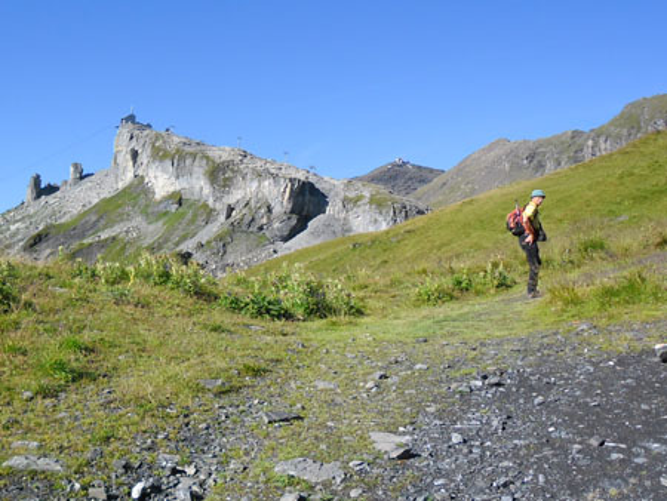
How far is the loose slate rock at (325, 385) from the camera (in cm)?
500.0
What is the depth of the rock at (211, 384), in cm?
520.0
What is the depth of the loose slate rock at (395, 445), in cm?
355.0
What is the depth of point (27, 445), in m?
3.975
